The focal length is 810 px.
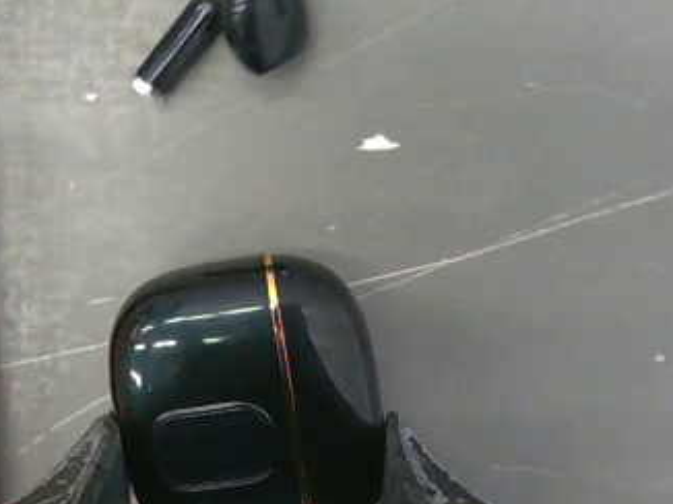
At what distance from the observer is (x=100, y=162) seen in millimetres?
146

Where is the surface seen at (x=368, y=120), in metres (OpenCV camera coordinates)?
(0.006, -0.023, 0.148)

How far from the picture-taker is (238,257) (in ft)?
0.494

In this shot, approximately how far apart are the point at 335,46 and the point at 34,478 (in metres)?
0.101

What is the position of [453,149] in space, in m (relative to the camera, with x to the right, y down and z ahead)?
(0.021, -0.018, 0.150)

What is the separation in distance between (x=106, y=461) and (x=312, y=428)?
33 millimetres

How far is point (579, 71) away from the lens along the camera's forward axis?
15.0cm

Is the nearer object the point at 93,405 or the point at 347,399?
the point at 347,399

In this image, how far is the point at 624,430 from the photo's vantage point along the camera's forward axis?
163mm

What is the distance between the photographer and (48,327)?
0.492 feet

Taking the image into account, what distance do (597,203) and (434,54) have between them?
4.1 cm

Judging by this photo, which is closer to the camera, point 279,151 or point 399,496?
point 399,496

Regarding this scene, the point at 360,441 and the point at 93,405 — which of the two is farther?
the point at 93,405

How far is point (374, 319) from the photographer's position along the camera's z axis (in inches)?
6.09

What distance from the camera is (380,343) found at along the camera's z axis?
0.511 ft

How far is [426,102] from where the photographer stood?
14.9cm

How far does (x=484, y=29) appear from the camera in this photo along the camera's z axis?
0.483 feet

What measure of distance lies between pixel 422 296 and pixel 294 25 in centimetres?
5.4

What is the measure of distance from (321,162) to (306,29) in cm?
2.3

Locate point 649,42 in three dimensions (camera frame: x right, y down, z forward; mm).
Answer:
(55, -37, 150)

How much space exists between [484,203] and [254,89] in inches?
1.83
